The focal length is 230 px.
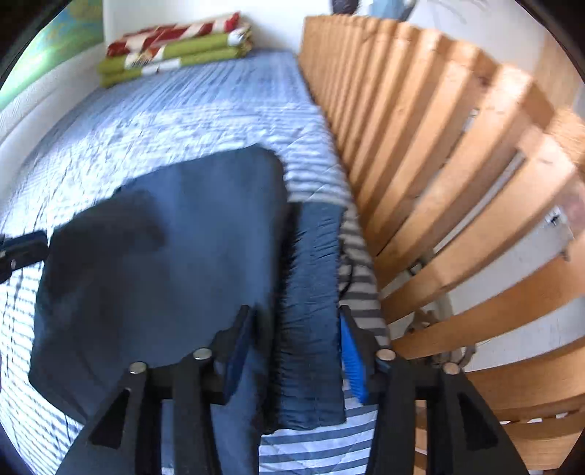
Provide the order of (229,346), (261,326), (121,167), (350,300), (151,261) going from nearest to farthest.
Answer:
(229,346)
(261,326)
(151,261)
(350,300)
(121,167)

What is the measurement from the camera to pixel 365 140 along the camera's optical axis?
0.885 feet

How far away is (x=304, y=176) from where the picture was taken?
0.298m

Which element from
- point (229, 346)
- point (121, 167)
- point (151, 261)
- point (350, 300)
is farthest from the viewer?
point (121, 167)

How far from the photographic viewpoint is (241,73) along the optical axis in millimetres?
561

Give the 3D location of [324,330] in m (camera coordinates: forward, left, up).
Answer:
(0.118, -0.017, -0.043)

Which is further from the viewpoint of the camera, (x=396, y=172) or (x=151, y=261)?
(x=396, y=172)

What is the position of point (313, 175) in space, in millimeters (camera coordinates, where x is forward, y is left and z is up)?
(302, -29, 107)

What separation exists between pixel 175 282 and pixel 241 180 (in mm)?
87

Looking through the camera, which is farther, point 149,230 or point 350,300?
point 350,300

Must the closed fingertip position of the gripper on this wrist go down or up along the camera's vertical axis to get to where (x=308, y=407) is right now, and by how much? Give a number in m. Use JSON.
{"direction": "down", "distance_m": 0.047}

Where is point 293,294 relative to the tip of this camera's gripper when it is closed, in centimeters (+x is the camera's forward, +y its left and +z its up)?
(0.1, 0.0, 1.2)

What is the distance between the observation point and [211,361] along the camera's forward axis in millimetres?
69

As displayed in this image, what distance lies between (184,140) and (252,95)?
0.748ft

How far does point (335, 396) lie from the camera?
10.3 cm

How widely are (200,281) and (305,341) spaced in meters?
0.079

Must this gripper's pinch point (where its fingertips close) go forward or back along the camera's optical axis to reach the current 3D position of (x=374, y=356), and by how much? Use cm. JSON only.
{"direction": "back", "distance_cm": 5.7}

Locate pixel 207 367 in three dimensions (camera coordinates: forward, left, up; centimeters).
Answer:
(6.7, 2.9, -4.0)

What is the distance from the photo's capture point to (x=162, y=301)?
0.455ft

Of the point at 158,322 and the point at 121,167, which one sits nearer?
the point at 158,322

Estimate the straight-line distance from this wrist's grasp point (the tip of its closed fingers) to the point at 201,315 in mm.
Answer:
61

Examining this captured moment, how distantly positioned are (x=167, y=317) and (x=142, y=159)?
0.308 m

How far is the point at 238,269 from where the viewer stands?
0.458 ft

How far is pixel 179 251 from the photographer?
15.4 centimetres

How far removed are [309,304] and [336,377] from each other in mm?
45

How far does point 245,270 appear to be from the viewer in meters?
0.138

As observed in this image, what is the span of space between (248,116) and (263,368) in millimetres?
429
